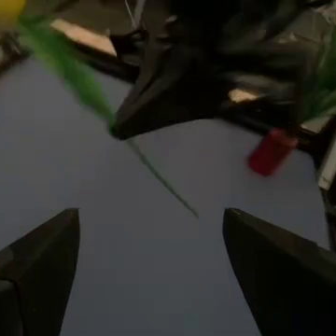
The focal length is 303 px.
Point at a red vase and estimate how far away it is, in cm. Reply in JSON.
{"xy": [272, 151], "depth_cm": 58.5}
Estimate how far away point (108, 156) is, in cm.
55.8
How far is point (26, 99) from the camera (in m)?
0.61
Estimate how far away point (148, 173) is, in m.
0.55
